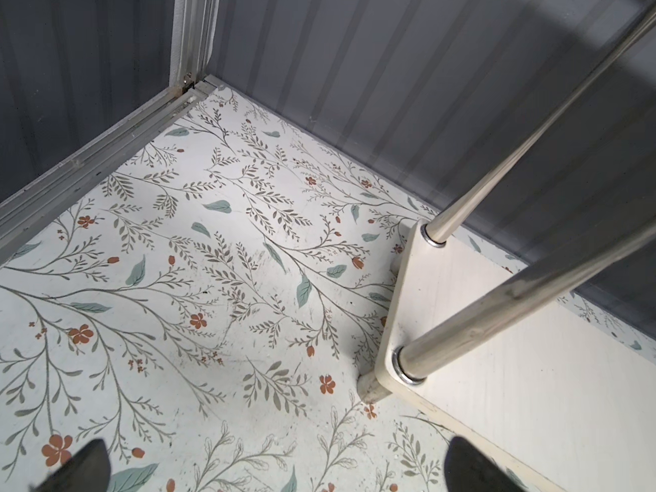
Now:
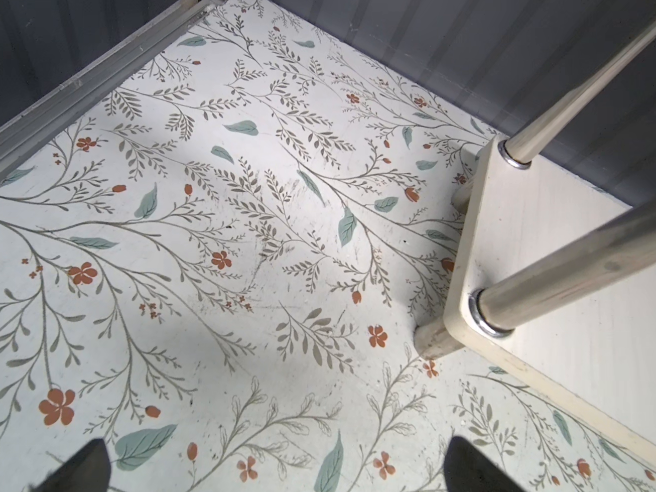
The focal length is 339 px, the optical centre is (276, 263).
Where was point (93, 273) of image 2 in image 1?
[89, 334]
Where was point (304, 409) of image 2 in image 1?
[265, 448]
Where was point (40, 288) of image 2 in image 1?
[44, 348]
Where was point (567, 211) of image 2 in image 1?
[473, 281]
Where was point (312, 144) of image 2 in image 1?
[276, 220]
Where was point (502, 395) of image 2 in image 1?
[429, 433]
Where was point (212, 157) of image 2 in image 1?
[192, 232]
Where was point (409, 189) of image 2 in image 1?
[355, 258]
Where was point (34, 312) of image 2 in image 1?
[39, 368]
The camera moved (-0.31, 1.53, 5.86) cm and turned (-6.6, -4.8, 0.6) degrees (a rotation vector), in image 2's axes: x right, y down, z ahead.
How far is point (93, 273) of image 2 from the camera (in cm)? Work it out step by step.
Match in image 1: (89, 334)
Lens distortion: small
Corrected for the turn = (89, 334) rotated by (6.6, 4.8, -0.6) degrees = (128, 294)
Disparity in x = 128 - 93 = 35 px
Pixels from centre = 128 - 276 = -148 px
Depth = (focal length * move right - pixels from centre * move ahead) / disparity = (339 * (-0.31) - (-148) * 5.86) / 35 = (-105.09 - (-867.28)) / 35 = 762.19 / 35 = 21.8 cm
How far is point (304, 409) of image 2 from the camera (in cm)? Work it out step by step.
Match in image 1: (265, 448)
Lens distortion: small, but non-square pixels can throw off triangulation
Estimated depth: about 21.7 cm
